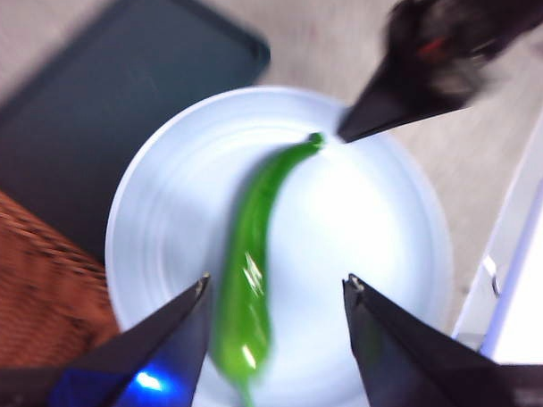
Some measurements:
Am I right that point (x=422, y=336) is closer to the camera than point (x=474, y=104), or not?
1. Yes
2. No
1.

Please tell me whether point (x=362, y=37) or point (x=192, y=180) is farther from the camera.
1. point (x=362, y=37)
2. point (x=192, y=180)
1.

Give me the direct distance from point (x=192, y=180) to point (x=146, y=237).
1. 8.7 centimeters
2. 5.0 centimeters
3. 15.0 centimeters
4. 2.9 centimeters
2.

